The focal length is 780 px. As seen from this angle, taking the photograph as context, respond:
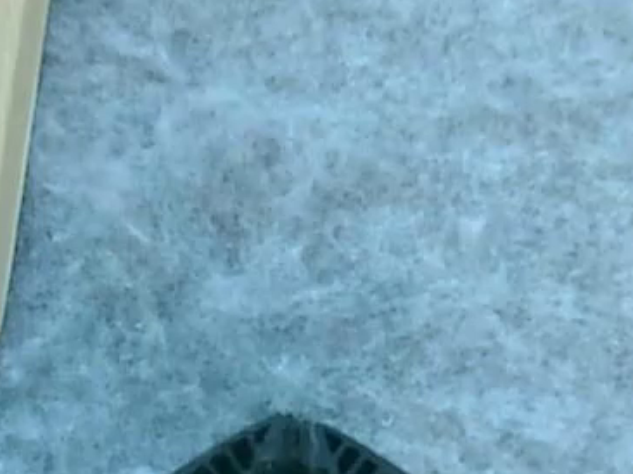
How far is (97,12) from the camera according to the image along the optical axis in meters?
0.149

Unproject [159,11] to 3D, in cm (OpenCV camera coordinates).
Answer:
(-2.9, -4.1, 14.8)

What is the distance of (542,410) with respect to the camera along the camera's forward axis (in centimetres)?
12.4

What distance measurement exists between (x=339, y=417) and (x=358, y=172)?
4.2 cm

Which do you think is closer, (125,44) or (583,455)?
(583,455)

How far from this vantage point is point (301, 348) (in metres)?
0.131

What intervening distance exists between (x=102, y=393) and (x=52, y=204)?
0.115ft

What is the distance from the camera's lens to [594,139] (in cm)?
13.2

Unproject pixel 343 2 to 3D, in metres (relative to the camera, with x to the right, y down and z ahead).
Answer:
(0.005, -0.042, 0.143)

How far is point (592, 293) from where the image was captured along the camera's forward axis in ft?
0.418

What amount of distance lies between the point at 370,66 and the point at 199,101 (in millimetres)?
31

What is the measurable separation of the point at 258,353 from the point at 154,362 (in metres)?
0.018

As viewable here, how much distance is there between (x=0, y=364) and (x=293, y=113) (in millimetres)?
67

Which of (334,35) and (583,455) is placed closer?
(583,455)

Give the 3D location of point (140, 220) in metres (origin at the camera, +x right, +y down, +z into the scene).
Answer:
(-0.031, -0.003, 0.139)

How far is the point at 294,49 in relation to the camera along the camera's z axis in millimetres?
143

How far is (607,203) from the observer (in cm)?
13.0

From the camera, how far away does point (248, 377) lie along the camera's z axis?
131mm

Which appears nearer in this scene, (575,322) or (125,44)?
(575,322)

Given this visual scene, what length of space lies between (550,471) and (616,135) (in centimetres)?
5.7

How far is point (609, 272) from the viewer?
5.03 inches
